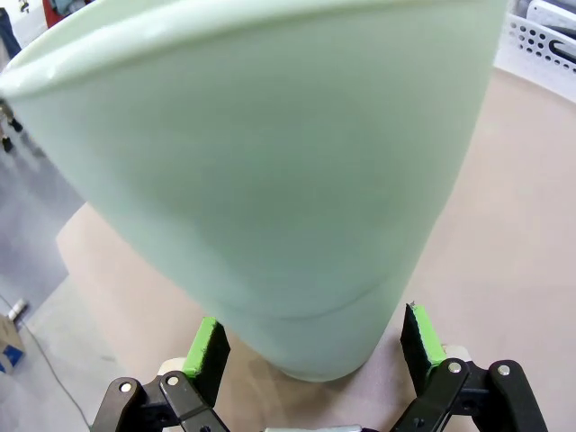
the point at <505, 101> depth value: 0.252 m
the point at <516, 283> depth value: 0.154 m
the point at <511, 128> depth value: 0.229 m
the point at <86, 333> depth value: 1.183 m
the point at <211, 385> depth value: 0.108 m
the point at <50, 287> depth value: 1.373 m
